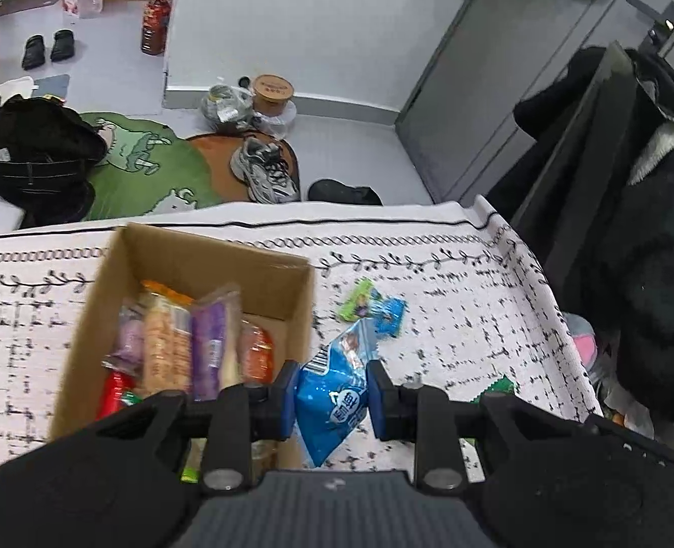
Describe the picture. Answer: A black gripper holds a blue packet above a table with a patterned white cloth, next to an open cardboard box of packaged snacks, with shoes and a green mat on the floor behind.
does the blue snack packet seen at (334, 395) exceed 0.053 meters in distance from the camera
Answer yes or no. Answer: yes
Check whether the surface at (437, 123) lies at a greater depth than the green rug seen at (145, 170). Answer yes or no. Answer: yes
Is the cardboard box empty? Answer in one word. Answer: No
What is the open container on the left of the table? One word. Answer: Box
